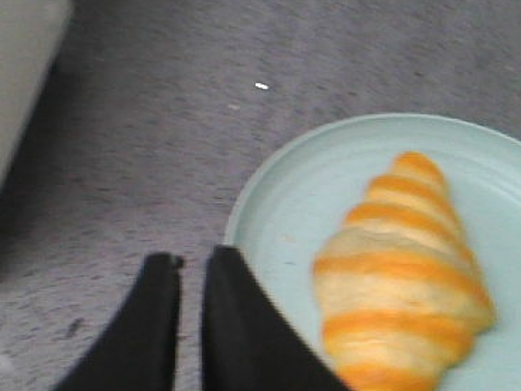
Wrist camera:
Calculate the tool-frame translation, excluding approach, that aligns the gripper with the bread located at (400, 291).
You'd move 8.9 centimetres to the right and 10.8 centimetres down.

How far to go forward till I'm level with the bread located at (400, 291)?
Estimated 15.6 centimetres.

